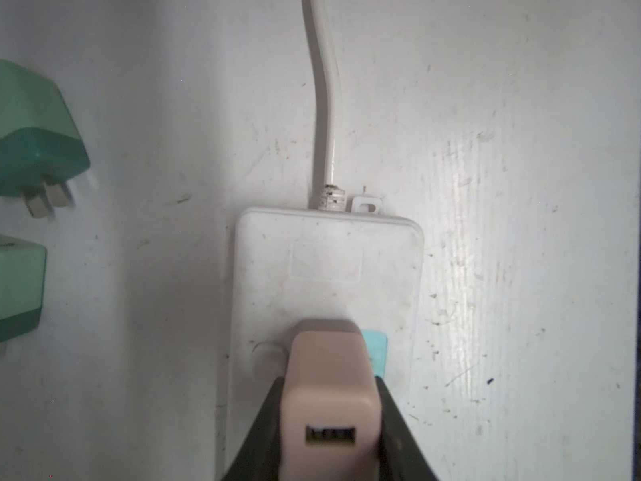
> Camera distance of the surface at [349, 263]?
Roughly 10.9 cm from the viewpoint.
> Camera distance of the power strip at [327, 267]?
Roughly 10.9 cm from the viewpoint.
> Camera distance of the surface at [486, 313]?
Roughly 13.7 cm from the viewpoint.
> Camera distance of the surface at [94, 427]?
Roughly 16.0 cm from the viewpoint.
> Camera distance of the surface at [613, 45]?
Roughly 12.1 cm from the viewpoint.
> Camera distance of the surface at [557, 252]?
Roughly 13.2 cm from the viewpoint.
> Depth reading at the surface at [202, 306]?
Close to 14.8 cm.
> I'd like the distance from the camera to the surface at [631, 130].
It's about 12.4 cm away.
